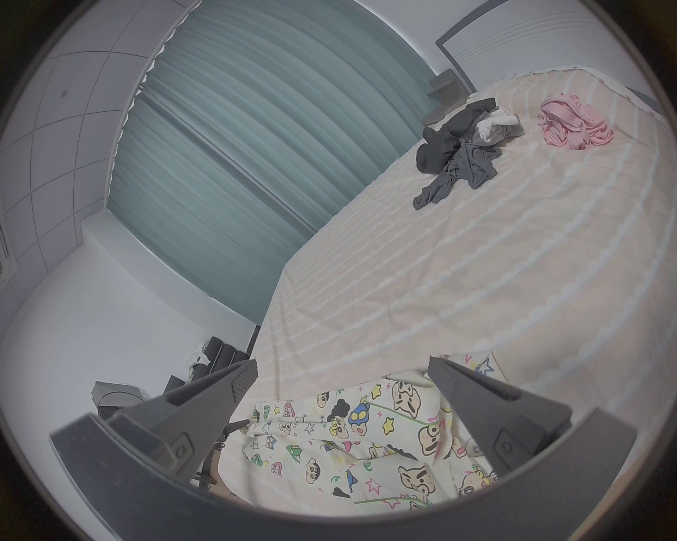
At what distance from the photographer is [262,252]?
1.800m

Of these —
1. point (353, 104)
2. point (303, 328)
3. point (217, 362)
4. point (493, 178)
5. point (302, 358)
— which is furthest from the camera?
point (217, 362)

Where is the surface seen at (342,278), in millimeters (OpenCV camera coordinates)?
(17, 27, 621)

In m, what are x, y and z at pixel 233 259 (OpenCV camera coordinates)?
(-1.150, -0.128, 1.834)

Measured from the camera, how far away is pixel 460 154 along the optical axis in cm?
41.5

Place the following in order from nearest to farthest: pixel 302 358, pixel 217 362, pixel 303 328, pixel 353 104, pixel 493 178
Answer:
pixel 493 178
pixel 302 358
pixel 303 328
pixel 353 104
pixel 217 362

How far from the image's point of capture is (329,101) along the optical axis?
1.044 metres

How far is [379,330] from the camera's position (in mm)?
361

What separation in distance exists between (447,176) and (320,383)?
25.28 inches

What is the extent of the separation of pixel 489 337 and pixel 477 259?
0.144 meters

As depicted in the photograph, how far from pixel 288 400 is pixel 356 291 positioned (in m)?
0.348

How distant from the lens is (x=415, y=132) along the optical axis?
118.7 centimetres

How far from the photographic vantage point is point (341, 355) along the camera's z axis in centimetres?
39.6

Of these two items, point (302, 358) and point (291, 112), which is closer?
point (302, 358)

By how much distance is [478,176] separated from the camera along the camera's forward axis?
0.363 meters

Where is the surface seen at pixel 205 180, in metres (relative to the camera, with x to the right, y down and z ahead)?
(-1.208, -0.821, 1.328)

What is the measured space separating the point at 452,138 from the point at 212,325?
2679 millimetres

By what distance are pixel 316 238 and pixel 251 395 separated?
1.017 metres

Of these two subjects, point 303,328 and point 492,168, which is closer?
point 492,168

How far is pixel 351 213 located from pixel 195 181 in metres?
1.520

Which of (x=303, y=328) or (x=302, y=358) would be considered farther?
(x=303, y=328)

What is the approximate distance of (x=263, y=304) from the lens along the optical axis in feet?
7.521

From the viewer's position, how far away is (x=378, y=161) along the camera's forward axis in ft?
4.327
